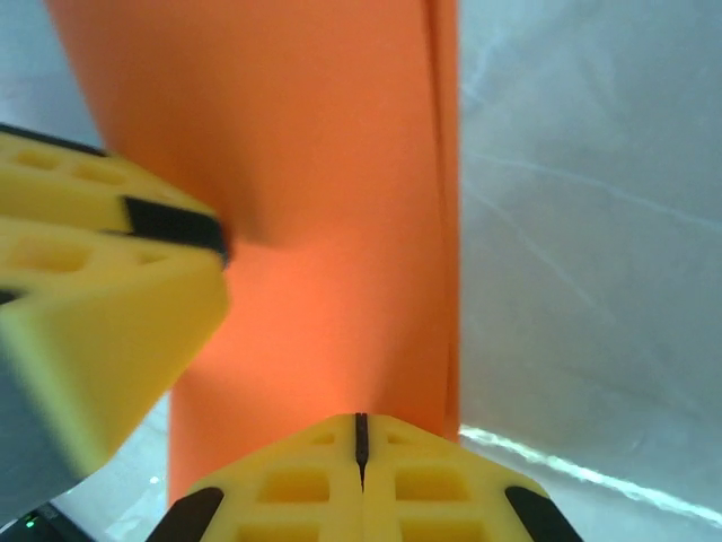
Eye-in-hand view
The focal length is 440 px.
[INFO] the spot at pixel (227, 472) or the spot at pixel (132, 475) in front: spot at pixel (227, 472)
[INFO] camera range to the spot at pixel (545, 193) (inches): 2.5
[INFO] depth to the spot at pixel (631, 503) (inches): 3.1
